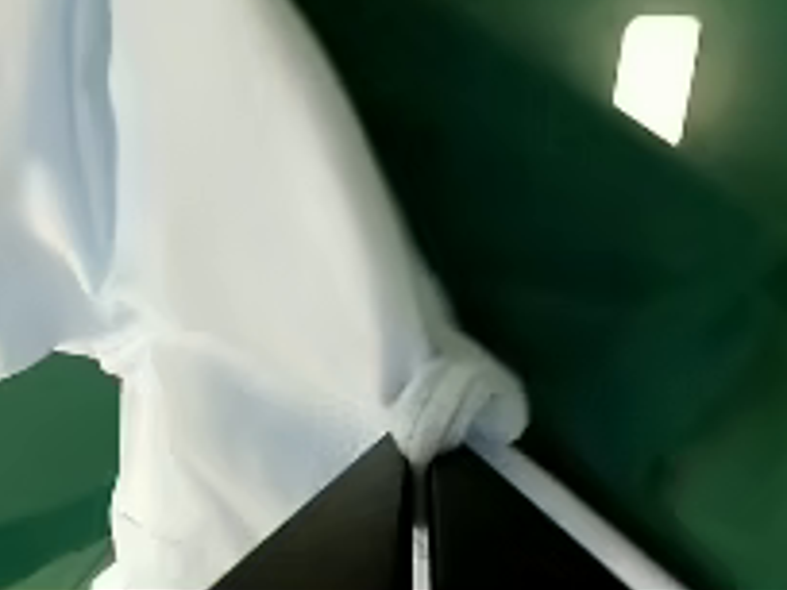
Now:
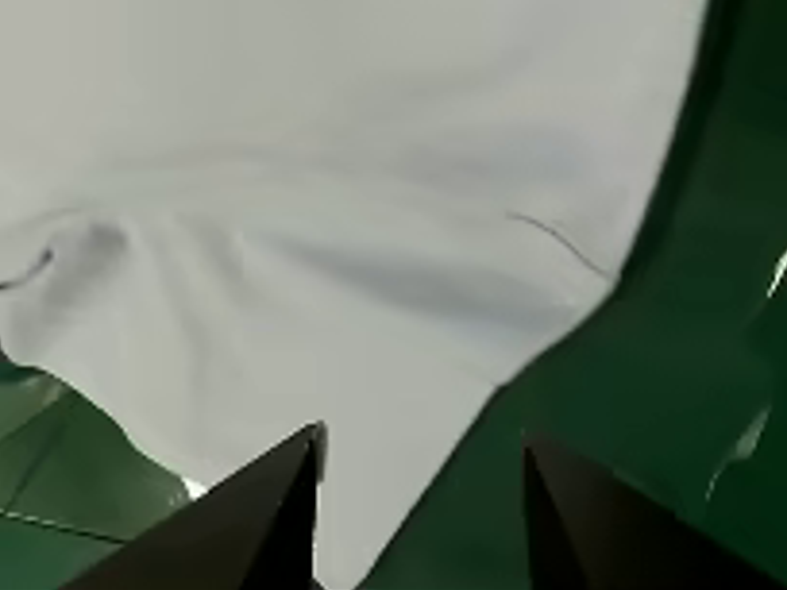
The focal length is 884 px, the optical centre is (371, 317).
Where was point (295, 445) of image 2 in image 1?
on the gripper
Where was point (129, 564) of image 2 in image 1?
on the gripper
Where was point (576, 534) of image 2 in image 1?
on the gripper
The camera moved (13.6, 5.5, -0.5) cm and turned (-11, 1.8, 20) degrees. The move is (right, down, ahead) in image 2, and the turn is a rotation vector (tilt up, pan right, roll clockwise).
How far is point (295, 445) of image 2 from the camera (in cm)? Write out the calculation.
Match in image 1: it moves with the camera, so can't triangulate
Estimated depth ≈ 15.5 cm
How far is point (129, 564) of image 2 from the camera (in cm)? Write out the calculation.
Match in image 1: it moves with the camera, so can't triangulate
Estimated depth ≈ 11.1 cm
